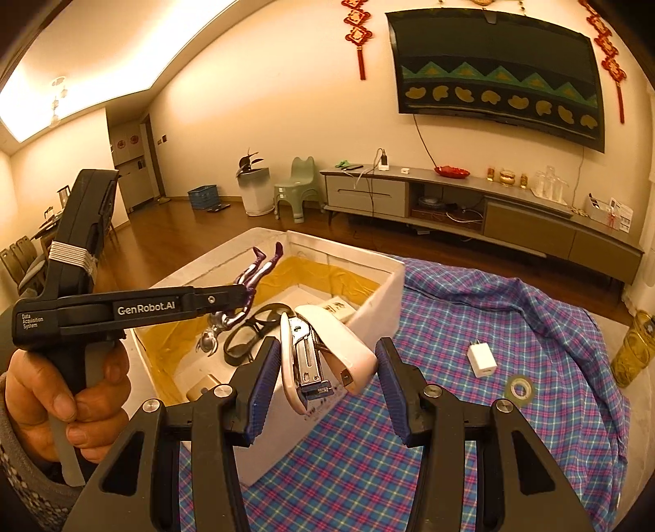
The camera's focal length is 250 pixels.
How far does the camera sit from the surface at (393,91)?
54.7 inches
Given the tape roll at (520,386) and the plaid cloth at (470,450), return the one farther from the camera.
the tape roll
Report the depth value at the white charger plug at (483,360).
11.0 inches
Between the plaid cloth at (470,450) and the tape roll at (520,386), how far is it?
4.9 inches
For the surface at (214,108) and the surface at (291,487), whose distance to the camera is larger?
the surface at (214,108)
